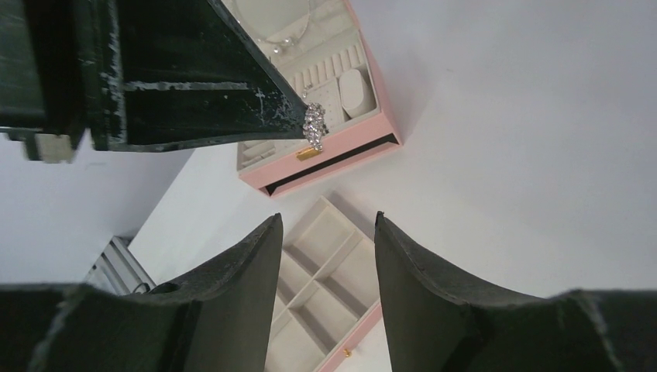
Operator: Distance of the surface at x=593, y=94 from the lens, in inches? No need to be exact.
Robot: 15 in.
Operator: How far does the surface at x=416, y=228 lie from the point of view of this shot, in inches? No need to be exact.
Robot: 16 in.
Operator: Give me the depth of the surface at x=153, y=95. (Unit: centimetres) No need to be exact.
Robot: 11 cm.
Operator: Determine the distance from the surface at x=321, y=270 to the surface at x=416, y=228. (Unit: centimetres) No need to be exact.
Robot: 13 cm.
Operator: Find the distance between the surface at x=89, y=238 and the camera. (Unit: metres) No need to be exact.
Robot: 0.69 m.
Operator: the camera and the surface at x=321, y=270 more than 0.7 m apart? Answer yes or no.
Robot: No.
